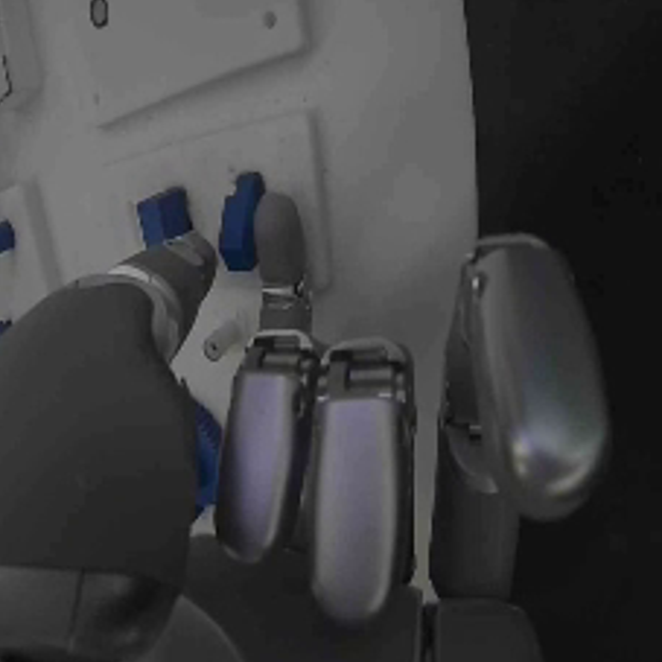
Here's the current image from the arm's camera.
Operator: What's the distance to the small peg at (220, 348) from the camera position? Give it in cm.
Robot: Close to 16.4 cm.
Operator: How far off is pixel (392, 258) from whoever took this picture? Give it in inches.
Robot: Estimated at 5.6 in.
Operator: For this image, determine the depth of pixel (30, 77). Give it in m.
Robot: I'd estimate 0.151 m.
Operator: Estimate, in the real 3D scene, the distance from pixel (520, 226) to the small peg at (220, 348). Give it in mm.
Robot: About 122 mm.
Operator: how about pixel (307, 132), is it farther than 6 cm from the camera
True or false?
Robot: true
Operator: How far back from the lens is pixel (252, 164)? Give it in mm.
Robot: Somewhere near 136 mm.
